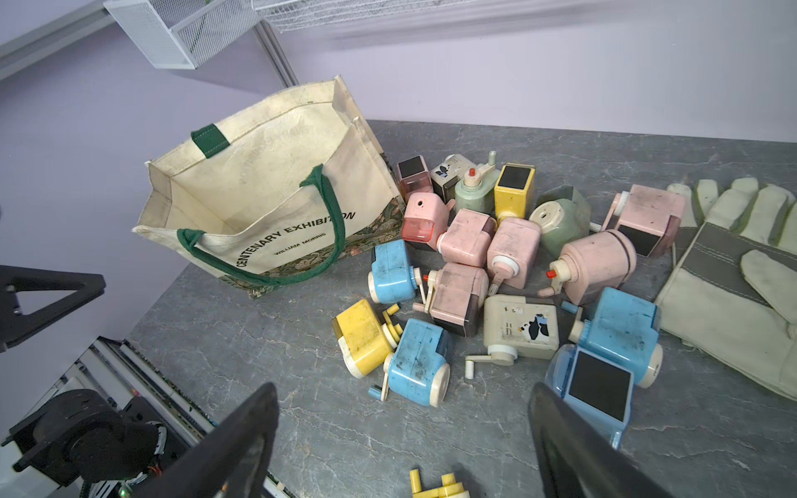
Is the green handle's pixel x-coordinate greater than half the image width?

No.

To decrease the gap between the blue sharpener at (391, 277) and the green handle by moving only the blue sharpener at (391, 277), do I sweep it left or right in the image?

Left.

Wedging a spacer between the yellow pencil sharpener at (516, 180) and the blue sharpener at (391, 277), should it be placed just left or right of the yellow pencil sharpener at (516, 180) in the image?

Left.

